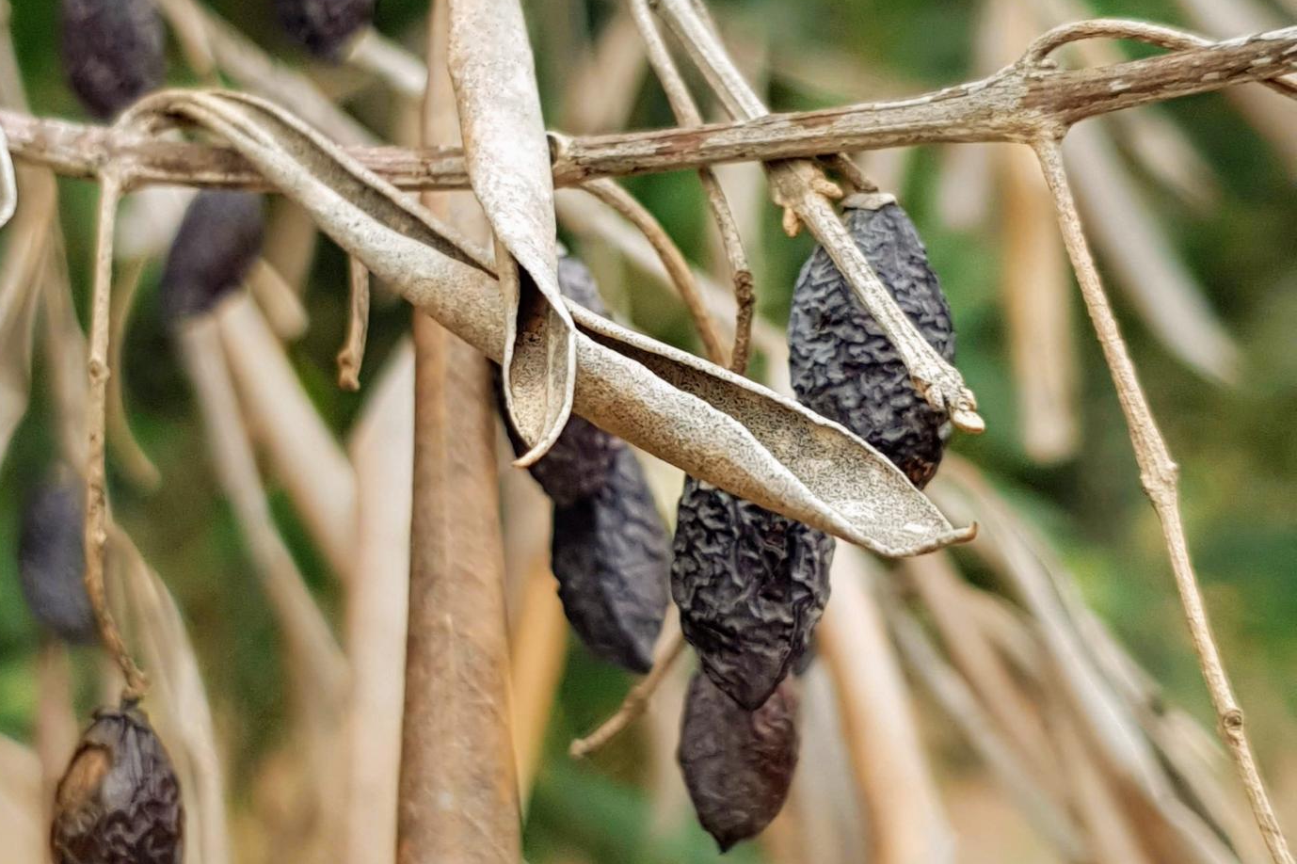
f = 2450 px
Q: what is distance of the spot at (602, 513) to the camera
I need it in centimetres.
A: 16.4 centimetres
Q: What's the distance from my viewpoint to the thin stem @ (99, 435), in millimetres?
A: 149 millimetres
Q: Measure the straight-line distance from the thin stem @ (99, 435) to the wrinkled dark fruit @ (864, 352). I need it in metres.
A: 0.046 metres
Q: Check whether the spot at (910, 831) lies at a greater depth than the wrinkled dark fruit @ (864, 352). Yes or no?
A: yes
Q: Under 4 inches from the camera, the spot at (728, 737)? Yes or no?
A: no
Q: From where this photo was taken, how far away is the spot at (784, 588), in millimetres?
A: 139 millimetres
